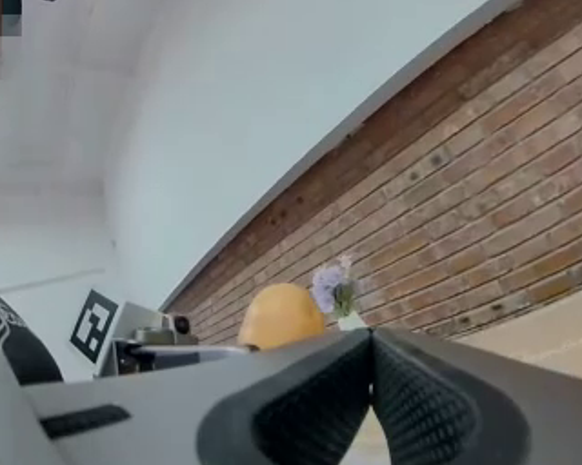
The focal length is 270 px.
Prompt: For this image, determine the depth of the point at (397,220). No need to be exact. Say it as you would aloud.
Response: eighty-two centimetres

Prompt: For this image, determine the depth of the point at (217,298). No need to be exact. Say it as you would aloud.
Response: one hundred seventy-nine centimetres

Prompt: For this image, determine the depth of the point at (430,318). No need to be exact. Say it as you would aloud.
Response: eighty centimetres

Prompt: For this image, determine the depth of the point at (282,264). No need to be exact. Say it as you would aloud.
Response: one hundred twenty-six centimetres

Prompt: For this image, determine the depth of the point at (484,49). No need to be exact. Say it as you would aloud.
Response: fifty-two centimetres

